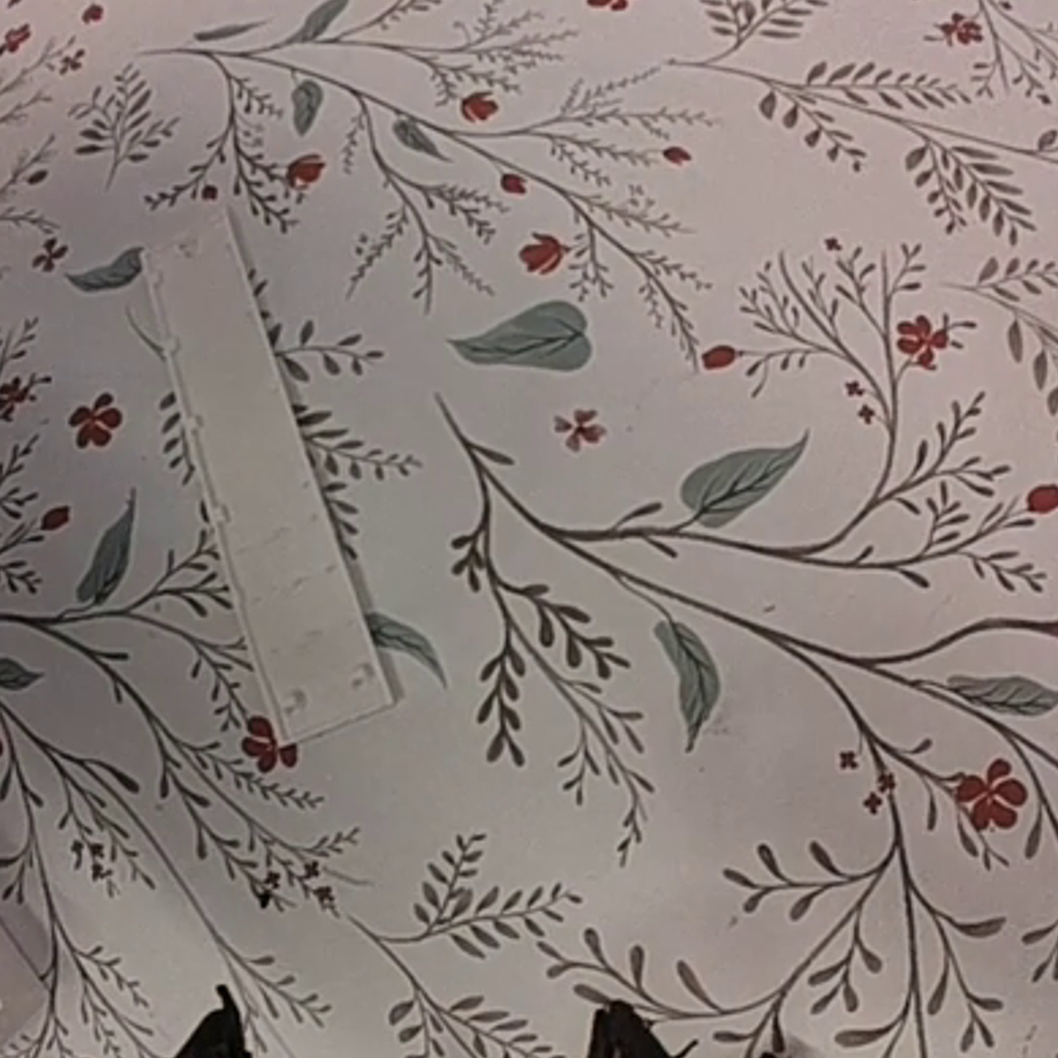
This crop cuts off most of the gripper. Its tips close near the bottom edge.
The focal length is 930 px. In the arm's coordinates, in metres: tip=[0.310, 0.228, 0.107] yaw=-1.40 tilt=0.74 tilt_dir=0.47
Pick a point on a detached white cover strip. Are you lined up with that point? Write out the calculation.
Detached white cover strip: at (300, 610)
Where the gripper would land if lowered straight down: (536, 931)
Offset right in the picture ≈ -0.051 m
Offset up in the picture ≈ 0.073 m
Picture right, in the arm's axes = (cos(yaw), sin(yaw)) = (cos(-1.40), sin(-1.40)) = (0.170, -0.985)
Picture up, in the arm's axes = (-sin(yaw), cos(yaw)) = (0.985, 0.170)
Move = offset right · picture right + offset up · picture up = -0.051 · (0.170, -0.985) + 0.073 · (0.985, 0.170) = (0.063, 0.063) m
Target = tip + move = (0.310, 0.228) + (0.063, 0.063) = (0.373, 0.291) m
Distance to move = √(0.063² + 0.063²) = 0.089 m
Lined up (within 0.02 m)? 0.089 ≥ 0.02, so no
